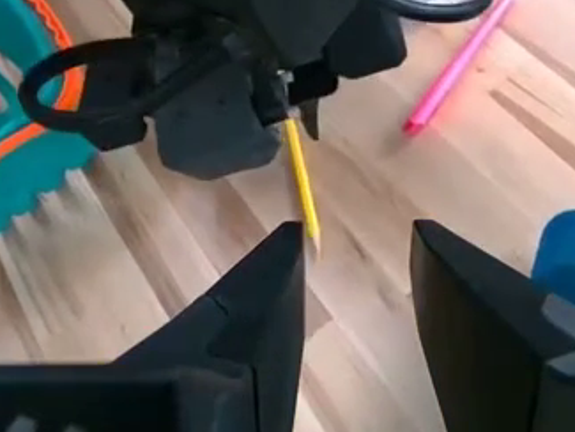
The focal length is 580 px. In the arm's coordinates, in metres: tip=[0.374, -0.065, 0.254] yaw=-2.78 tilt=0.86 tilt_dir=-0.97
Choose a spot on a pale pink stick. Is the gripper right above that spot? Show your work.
Pale pink stick: at (443, 85)
Spot straight below the gripper: (447, 372)
Gap right in the image ≈ 0.017 m
Gap up in the image ≈ 0.184 m
Image right, in the arm's axes = (cos(yaw), sin(yaw)) = (cos(-2.78), sin(-2.78)) = (-0.935, -0.354)
Image up, in the arm's axes = (-sin(yaw), cos(yaw)) = (0.354, -0.935)
Move = gap right × image right + gap up × image up = 0.017 × (-0.935, -0.354) + 0.184 × (0.354, -0.935) = (0.049, -0.178) m
Target = tip + move = (0.374, -0.065) + (0.049, -0.178) = (0.423, -0.243) m
Length of the move = √(0.049² + (-0.178)²) = 0.185 m
Lined up (within 0.02 m)? 0.185 ≥ 0.02, so no
